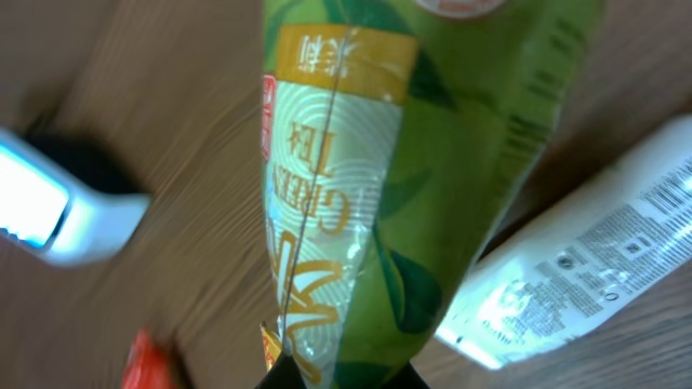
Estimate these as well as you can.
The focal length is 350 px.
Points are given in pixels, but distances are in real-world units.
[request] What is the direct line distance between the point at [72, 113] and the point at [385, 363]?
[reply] 0.441 m
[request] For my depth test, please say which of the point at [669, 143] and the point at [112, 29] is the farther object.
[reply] The point at [112, 29]
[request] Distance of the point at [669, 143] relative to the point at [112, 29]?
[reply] 0.425 m
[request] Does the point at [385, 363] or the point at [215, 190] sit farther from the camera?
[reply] The point at [215, 190]
